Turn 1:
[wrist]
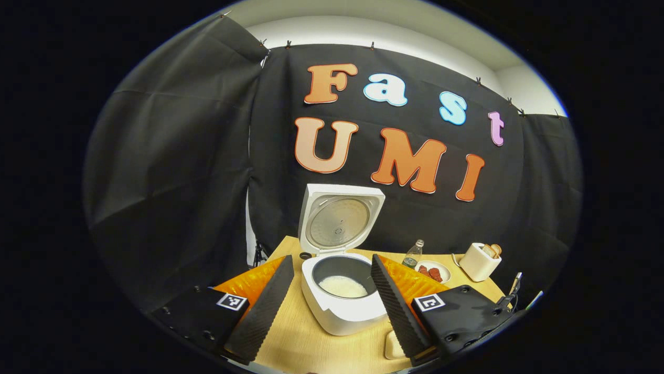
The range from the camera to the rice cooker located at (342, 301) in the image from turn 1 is 29.5 cm.
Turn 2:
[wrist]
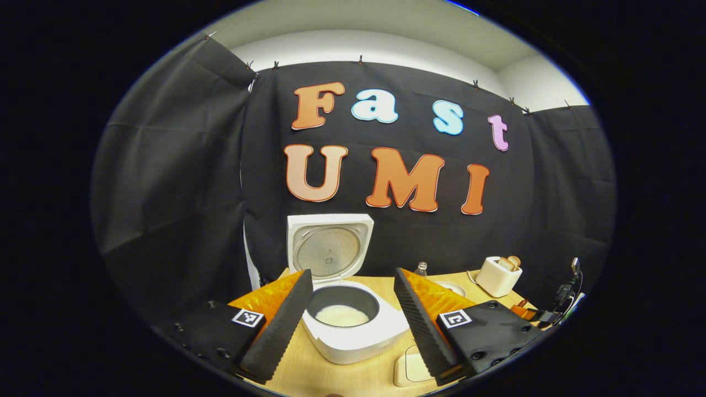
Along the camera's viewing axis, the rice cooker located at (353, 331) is 28.4 cm out.
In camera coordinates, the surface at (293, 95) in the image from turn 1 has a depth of 77.5 cm.
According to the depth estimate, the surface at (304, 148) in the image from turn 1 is 83.0 cm from the camera.
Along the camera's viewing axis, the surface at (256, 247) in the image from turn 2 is 91.5 cm out.
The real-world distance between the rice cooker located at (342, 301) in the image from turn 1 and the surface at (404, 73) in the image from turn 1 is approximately 114.0 cm.
